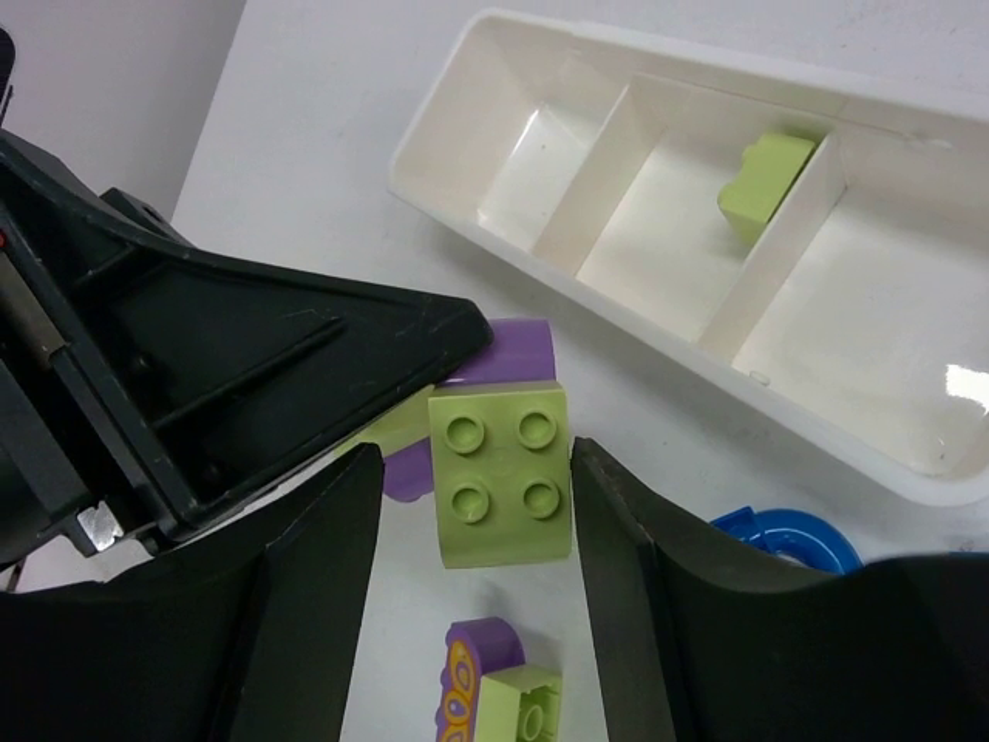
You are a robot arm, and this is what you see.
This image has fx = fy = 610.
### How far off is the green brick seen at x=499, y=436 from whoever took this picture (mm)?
approx. 141 millimeters

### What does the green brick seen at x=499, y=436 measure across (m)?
approx. 0.031 meters

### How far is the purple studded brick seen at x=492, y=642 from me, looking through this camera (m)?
approx. 0.256 meters

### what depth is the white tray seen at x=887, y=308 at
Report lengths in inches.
approx. 8.2 inches

